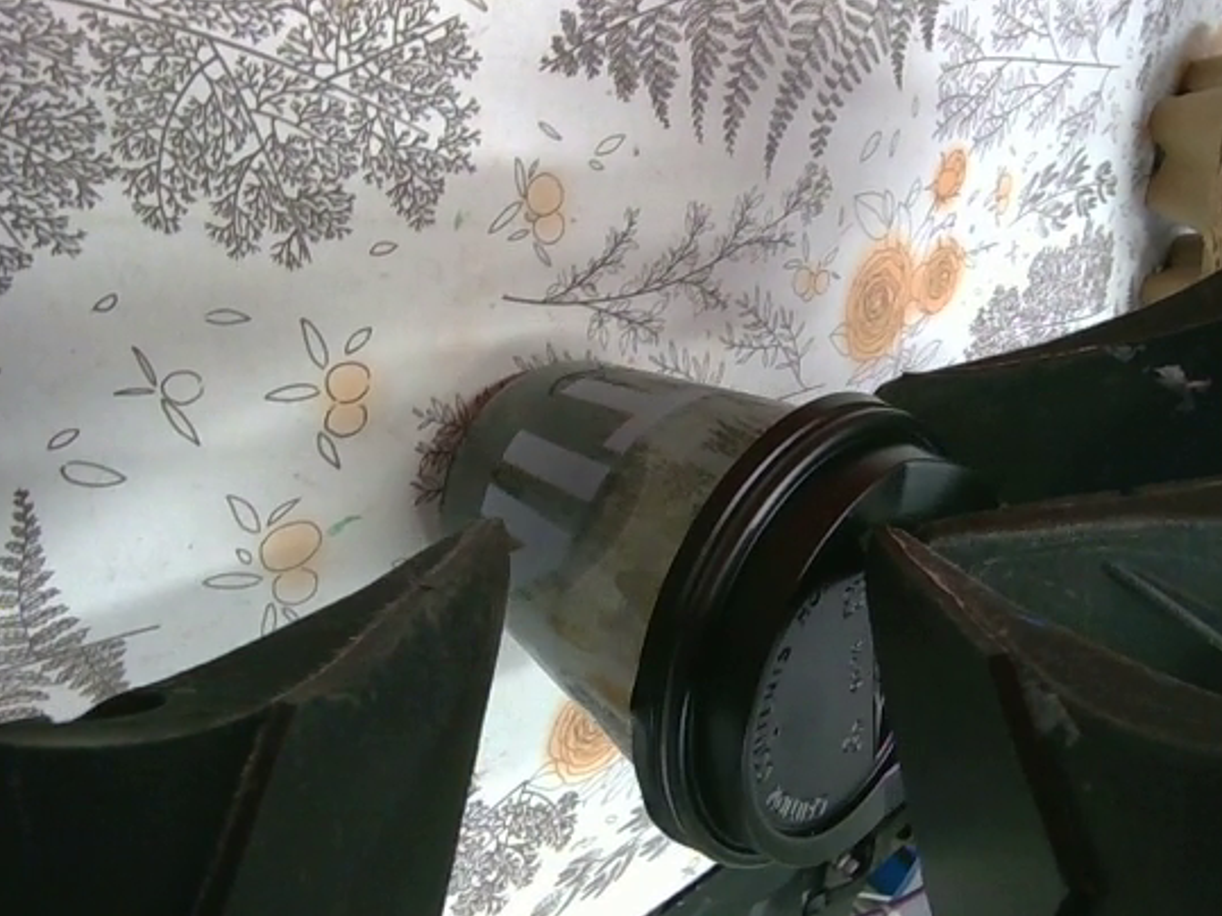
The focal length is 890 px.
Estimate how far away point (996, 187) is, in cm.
35.3
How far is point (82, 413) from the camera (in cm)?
15.0
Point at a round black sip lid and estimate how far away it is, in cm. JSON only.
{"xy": [760, 733], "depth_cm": 13.4}
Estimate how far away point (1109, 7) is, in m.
0.374
